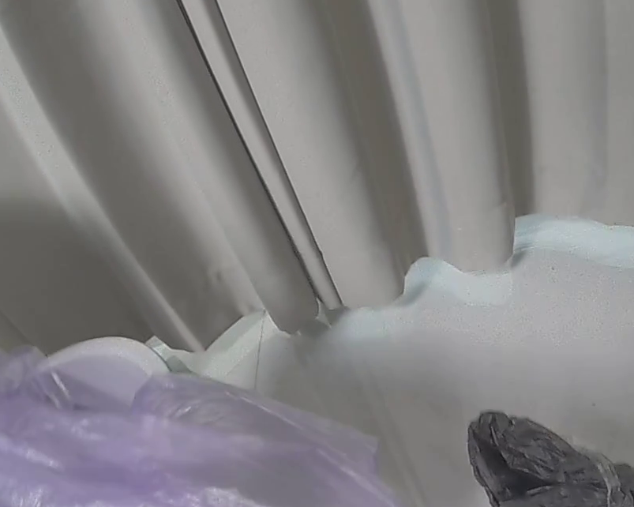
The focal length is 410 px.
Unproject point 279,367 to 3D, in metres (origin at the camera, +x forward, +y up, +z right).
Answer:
(0.518, -0.145, -0.052)

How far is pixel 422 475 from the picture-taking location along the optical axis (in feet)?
1.038

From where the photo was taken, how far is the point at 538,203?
1.749ft

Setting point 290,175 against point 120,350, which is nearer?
point 120,350

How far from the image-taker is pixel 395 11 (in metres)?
0.385

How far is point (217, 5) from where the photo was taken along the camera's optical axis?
1.188ft

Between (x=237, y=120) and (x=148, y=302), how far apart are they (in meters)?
0.269

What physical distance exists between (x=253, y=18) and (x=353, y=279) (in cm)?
29.1

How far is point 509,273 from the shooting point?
1.656 feet

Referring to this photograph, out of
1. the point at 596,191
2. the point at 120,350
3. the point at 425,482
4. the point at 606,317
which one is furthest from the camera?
the point at 596,191

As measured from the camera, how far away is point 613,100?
1.290 feet

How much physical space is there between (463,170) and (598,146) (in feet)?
0.613

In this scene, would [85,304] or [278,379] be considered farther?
[85,304]

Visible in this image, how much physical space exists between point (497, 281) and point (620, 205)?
19.5 centimetres

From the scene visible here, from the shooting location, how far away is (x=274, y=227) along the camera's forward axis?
466 millimetres

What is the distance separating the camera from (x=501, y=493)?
14.5cm

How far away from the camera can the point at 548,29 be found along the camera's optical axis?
1.259 feet

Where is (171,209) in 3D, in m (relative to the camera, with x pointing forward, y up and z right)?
(0.513, 0.057, -0.179)

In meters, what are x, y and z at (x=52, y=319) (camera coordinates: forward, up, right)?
(0.564, -0.078, -0.395)

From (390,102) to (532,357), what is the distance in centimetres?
31.6

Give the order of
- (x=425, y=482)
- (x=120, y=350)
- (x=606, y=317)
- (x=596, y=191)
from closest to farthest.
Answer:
(x=120, y=350) < (x=425, y=482) < (x=606, y=317) < (x=596, y=191)

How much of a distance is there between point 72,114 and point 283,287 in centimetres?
30.6

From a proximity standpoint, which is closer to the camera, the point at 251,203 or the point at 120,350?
the point at 120,350
